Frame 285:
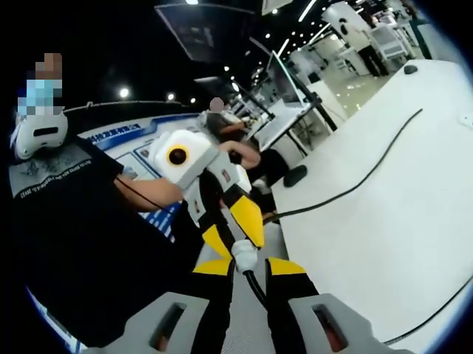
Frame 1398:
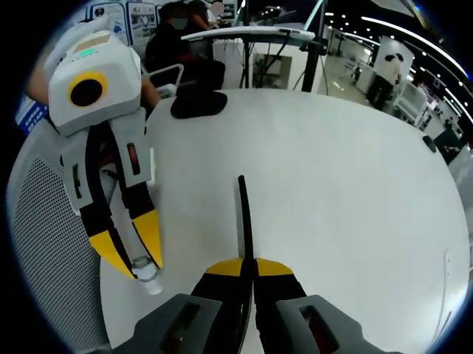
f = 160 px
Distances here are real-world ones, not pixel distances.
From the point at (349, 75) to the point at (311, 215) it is four thousand five hundred thirty-five millimetres.
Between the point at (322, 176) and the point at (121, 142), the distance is two hundred four millimetres.
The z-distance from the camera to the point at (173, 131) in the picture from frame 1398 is two hundred fourteen millimetres.
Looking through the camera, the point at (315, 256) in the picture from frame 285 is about two hundred sixty-one millimetres away.
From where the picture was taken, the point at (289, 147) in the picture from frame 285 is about one thousand seven hundred fifty-nine millimetres away.
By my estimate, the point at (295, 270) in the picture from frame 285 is seventy-nine millimetres from the camera.
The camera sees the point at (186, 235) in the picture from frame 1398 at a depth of one hundred thirty-one millimetres.
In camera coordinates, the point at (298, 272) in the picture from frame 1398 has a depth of one hundred thirteen millimetres.
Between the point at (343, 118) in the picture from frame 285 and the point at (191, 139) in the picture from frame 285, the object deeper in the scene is the point at (343, 118) in the picture from frame 285.
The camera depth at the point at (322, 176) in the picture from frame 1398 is one hundred sixty-nine millimetres.
